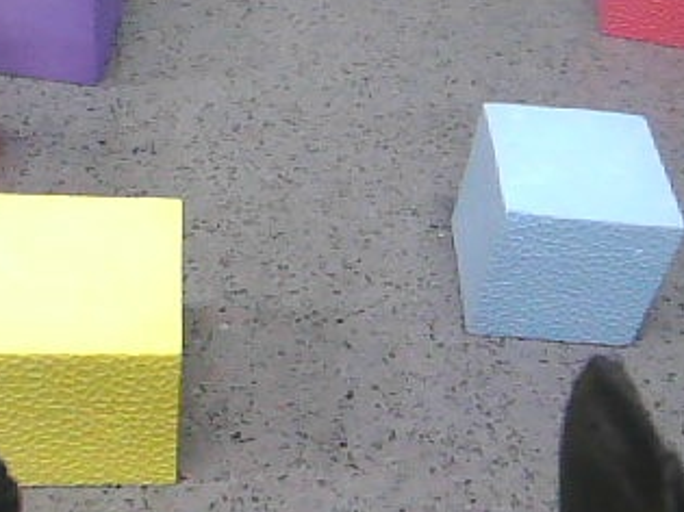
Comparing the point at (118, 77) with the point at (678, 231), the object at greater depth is the point at (118, 77).
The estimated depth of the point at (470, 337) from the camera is 375 millimeters.
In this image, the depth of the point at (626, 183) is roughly 355 millimeters.
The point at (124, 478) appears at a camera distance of 310 millimeters.
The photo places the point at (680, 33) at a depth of 531 millimeters.
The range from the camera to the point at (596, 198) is 347 millimeters.
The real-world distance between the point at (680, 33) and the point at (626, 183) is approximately 209 millimeters.
